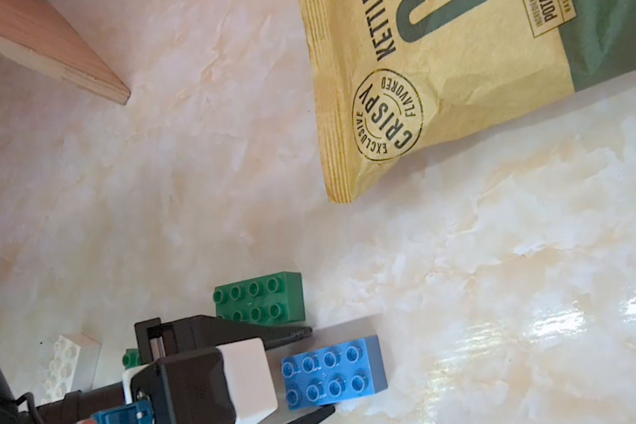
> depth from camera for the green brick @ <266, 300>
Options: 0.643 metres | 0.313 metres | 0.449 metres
0.313 metres
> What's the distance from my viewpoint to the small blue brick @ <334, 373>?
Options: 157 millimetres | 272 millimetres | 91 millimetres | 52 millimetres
272 millimetres
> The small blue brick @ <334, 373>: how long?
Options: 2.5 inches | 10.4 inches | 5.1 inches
2.5 inches
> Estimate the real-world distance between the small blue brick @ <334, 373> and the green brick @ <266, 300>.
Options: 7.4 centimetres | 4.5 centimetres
7.4 centimetres
